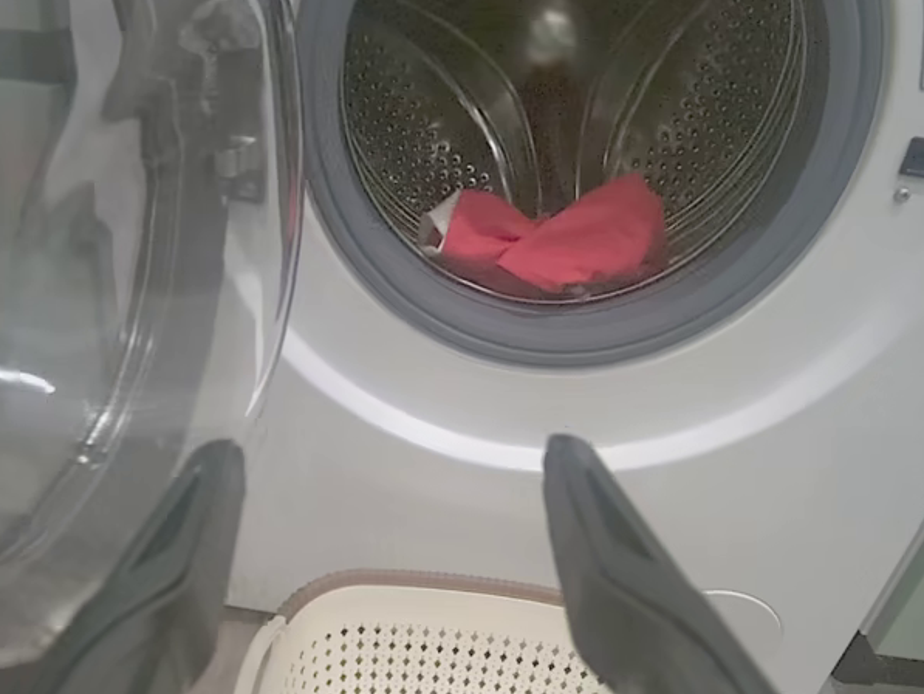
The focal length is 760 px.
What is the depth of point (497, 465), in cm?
59.1
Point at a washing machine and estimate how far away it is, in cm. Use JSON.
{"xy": [845, 28], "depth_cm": 41.9}
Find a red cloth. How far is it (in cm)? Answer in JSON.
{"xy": [592, 248], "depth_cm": 58.3}
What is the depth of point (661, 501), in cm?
58.3
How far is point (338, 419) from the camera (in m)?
0.59
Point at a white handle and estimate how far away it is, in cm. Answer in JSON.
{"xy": [268, 632], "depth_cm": 52.4}
